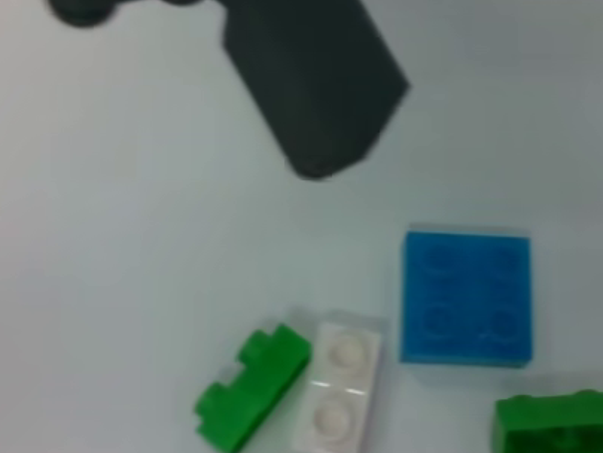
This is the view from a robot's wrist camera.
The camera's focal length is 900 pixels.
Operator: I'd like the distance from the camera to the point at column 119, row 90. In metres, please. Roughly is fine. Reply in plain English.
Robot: From the lens, the point at column 119, row 90 is about 0.25 m away.
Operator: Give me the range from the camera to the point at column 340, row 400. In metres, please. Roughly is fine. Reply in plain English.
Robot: The camera is separated from the point at column 340, row 400 by 0.21 m.
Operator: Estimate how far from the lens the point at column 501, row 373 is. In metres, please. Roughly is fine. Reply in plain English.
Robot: The distance from the camera to the point at column 501, row 373 is 0.22 m.
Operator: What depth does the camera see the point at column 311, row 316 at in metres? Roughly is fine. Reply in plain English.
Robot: The range from the camera to the point at column 311, row 316 is 0.23 m.
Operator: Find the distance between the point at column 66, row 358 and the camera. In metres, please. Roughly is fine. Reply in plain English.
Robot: In this image, the depth of the point at column 66, row 358 is roughly 0.22 m.
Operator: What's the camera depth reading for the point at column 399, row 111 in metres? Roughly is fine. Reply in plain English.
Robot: In camera coordinates, the point at column 399, row 111 has a depth of 0.25 m.
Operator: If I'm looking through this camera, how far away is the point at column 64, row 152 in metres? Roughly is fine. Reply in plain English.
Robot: Measured from the camera, the point at column 64, row 152 is 0.24 m away.
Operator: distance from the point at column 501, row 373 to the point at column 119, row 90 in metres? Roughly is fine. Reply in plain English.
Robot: The distance from the point at column 501, row 373 to the point at column 119, row 90 is 0.13 m.
